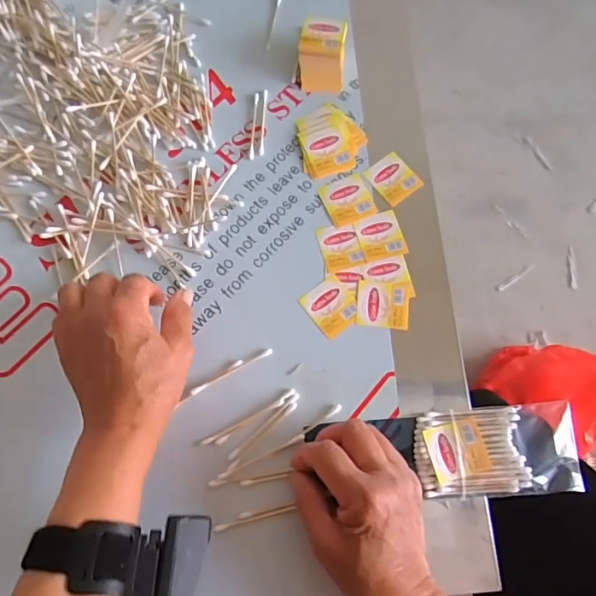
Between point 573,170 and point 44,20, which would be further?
point 573,170

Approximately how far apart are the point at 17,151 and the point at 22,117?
0.128 feet

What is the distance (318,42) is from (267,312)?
0.833 feet

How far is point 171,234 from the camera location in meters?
0.41

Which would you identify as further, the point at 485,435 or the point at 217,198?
the point at 217,198

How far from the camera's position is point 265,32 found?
0.48 metres

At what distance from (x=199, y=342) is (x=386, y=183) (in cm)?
22.0

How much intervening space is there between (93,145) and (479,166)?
2.764 ft

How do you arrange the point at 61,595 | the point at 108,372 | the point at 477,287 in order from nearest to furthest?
1. the point at 61,595
2. the point at 108,372
3. the point at 477,287

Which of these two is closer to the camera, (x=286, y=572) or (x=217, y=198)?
(x=286, y=572)

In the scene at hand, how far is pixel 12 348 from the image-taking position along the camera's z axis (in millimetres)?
385

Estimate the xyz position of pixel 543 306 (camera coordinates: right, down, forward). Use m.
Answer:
(0.450, 0.015, 0.873)

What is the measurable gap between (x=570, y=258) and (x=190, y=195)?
782 millimetres

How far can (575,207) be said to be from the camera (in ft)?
3.06

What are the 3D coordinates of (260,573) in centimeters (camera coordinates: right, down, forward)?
(-2.6, 19.4, 33.5)

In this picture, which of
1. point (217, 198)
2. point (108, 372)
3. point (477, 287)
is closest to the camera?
point (108, 372)

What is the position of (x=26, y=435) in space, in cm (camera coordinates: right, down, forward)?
(-21.1, 10.6, 36.9)

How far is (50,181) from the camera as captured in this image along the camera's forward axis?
0.42m

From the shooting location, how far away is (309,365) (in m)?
0.39

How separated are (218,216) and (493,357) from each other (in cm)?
59.8

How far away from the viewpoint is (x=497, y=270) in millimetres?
896

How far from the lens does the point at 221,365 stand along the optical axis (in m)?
0.38

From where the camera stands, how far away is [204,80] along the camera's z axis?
459mm
